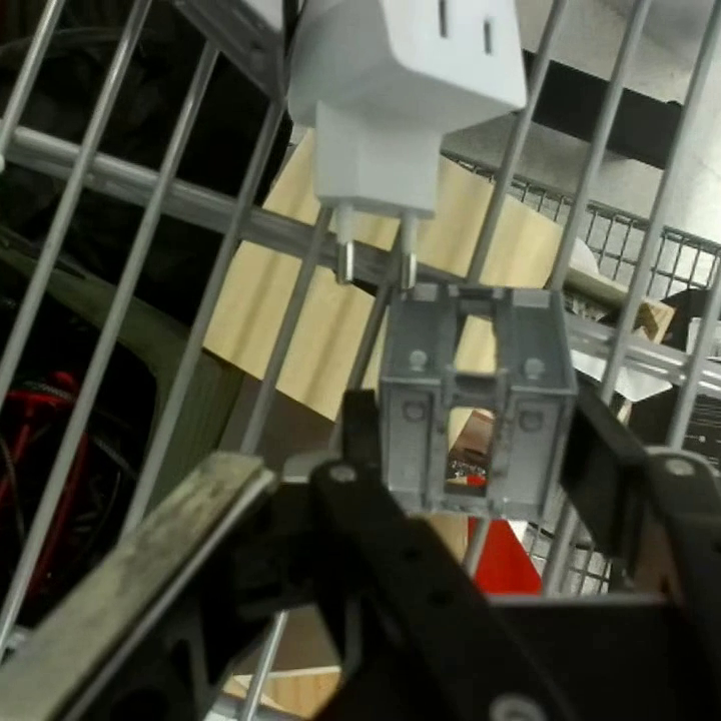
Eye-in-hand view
To move the view from the white power adapter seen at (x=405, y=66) over to the perforated metal bracket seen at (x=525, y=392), should the camera pan left or right? Answer: right
Which side of the white power adapter would I tap, left or right as seen in the image, to move it closer to the perforated metal bracket? Answer: left
